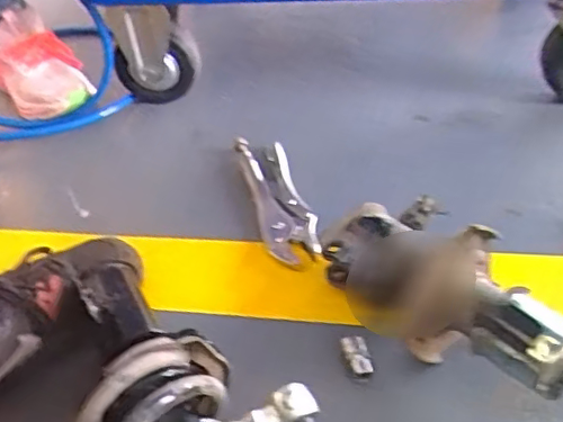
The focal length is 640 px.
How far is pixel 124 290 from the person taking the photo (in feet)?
1.887

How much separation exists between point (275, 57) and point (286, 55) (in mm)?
20

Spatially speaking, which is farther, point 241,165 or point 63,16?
point 63,16

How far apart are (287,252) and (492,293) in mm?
238

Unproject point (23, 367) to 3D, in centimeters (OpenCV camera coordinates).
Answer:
(-24.6, 14.9, 61.4)

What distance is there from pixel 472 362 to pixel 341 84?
484mm

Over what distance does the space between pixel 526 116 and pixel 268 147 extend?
13.69 inches

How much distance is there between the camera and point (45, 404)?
0.619m

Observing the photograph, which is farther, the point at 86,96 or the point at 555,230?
the point at 86,96

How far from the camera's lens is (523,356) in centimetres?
50.3

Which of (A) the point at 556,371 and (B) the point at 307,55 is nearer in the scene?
(A) the point at 556,371

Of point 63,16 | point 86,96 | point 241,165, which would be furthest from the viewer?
point 63,16

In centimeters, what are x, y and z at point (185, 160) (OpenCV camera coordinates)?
(-13.1, -6.9, 87.7)

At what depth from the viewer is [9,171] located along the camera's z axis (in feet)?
2.868

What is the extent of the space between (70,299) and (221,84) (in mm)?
485

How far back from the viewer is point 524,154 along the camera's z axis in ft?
2.604

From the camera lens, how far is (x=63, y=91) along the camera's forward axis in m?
0.918

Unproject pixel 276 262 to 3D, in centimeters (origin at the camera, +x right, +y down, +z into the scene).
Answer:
(-0.6, 5.7, 70.7)

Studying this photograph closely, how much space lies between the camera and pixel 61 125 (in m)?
0.932

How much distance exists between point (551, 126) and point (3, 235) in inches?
27.73

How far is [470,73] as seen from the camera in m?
0.946

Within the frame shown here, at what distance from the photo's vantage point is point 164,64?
36.04 inches

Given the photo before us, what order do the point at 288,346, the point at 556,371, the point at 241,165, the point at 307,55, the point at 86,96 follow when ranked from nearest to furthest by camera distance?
the point at 556,371
the point at 288,346
the point at 241,165
the point at 86,96
the point at 307,55
